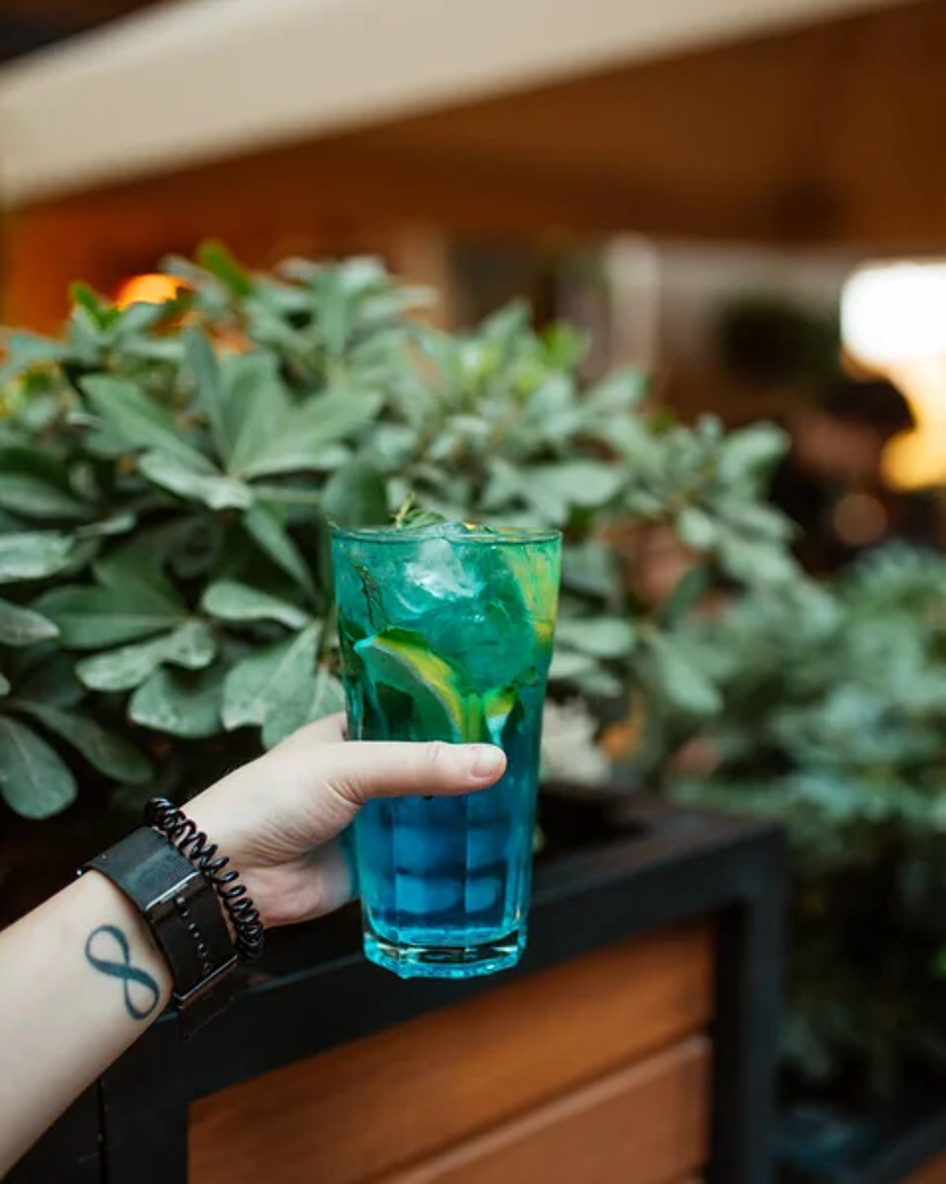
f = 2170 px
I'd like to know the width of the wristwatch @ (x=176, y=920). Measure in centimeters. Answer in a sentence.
For the wristwatch @ (x=176, y=920), the width is 2.4 centimeters.
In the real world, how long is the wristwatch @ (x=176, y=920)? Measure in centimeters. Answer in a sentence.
The actual length of the wristwatch @ (x=176, y=920) is close to 6.6 centimeters.
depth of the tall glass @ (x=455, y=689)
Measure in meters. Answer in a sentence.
Measured from the camera, the tall glass @ (x=455, y=689) is 0.735 meters away.
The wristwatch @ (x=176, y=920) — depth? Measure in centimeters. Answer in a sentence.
The wristwatch @ (x=176, y=920) appears at a camera distance of 72.5 centimeters.
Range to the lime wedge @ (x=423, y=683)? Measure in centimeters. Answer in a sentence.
From the viewpoint of this photo, the lime wedge @ (x=423, y=683) is 73.5 centimeters away.
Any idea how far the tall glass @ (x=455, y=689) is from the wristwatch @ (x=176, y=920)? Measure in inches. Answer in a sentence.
Measured point to point, the tall glass @ (x=455, y=689) and the wristwatch @ (x=176, y=920) are 4.8 inches apart.
